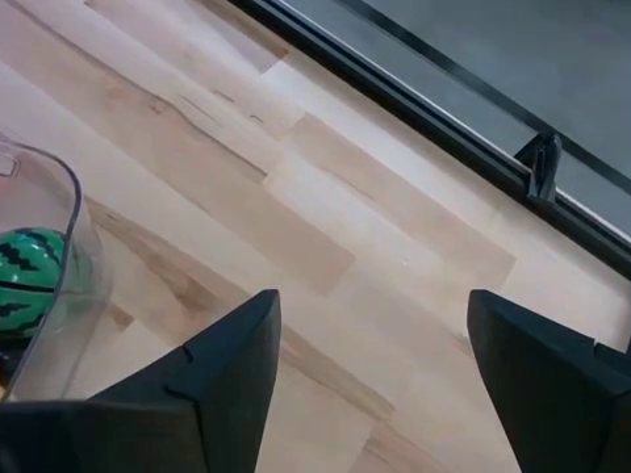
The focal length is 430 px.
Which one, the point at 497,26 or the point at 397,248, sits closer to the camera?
the point at 397,248

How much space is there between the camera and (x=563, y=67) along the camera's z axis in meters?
1.784

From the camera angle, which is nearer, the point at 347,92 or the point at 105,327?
the point at 105,327

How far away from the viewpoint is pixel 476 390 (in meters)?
0.306

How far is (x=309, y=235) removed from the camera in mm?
334

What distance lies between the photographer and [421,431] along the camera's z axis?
0.950ft

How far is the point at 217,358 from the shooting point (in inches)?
2.78

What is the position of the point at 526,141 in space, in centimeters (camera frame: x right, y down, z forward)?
(80.3, -36.3, 157.0)

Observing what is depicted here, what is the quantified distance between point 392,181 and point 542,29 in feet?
6.540

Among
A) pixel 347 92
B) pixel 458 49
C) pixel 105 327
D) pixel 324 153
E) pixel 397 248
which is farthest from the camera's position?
pixel 458 49

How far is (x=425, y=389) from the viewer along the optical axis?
0.989 ft

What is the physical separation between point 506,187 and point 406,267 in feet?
0.419

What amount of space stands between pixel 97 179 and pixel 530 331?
1.064 ft

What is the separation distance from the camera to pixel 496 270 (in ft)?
1.141

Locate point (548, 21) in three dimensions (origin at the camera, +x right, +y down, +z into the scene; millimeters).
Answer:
(1084, -999, 1896)

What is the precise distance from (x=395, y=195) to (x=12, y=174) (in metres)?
0.286

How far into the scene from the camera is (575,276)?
35.7 centimetres

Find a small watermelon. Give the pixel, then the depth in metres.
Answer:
(12, 279), 0.233 metres
